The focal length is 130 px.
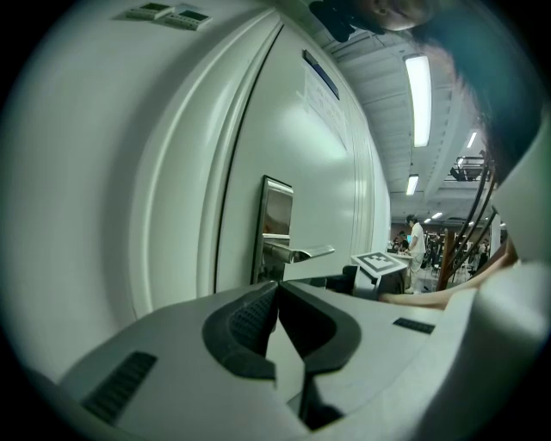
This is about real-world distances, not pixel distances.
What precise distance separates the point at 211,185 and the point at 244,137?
0.10 metres

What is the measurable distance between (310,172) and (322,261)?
25.2 cm

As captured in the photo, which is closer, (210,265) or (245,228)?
(210,265)

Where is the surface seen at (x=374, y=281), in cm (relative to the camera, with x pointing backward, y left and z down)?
(-12.7, -12.0, 7.5)

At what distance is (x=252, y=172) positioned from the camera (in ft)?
0.67

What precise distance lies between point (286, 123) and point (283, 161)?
97 millimetres

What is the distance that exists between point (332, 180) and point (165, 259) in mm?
443

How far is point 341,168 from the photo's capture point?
0.44 m

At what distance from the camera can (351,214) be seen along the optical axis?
523mm

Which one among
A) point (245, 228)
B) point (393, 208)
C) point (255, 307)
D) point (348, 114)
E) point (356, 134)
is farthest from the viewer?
point (393, 208)

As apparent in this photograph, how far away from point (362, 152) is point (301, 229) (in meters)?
0.76

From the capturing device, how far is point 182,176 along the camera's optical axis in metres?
0.13

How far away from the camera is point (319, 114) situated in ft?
1.13

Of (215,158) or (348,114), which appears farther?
(348,114)

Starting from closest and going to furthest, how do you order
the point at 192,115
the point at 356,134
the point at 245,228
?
the point at 192,115 < the point at 245,228 < the point at 356,134

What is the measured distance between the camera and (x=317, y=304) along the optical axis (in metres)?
0.07

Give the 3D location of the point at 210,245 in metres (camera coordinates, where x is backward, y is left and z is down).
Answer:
(-0.164, 0.090, 0.035)

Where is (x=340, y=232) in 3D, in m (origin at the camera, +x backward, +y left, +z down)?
(-0.445, -0.233, 0.046)

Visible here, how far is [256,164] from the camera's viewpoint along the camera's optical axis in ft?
0.68

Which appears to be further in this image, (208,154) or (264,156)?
(264,156)

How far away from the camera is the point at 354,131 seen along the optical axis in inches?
23.60

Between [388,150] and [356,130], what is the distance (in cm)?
187.5

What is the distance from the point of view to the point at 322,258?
362mm
